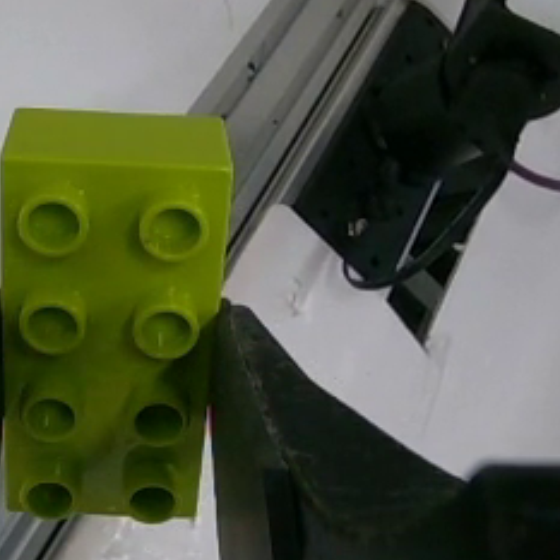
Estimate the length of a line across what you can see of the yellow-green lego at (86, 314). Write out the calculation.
True size: about 3.0 cm
Opposite edges: (3, 311), (214, 321)
Size in the image = sqrt((214 - 3)^2 + (321 - 311)^2) = 211 px
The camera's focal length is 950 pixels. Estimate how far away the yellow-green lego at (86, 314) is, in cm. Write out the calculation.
Distance from the camera = focal length * true size / size in the image = 950 * 3.0 / 211 = 13.5 cm
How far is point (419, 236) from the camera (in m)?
0.547
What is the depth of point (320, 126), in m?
0.546
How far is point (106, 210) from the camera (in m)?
0.129
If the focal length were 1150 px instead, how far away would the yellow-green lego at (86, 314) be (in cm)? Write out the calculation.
Distance from the camera = focal length * true size / size in the image = 1150 * 3.0 / 211 = 16.4 cm
